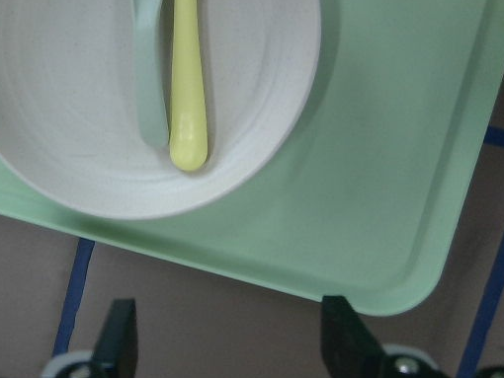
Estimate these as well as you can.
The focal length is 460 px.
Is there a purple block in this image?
nope
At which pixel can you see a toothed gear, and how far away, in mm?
toothed gear not found
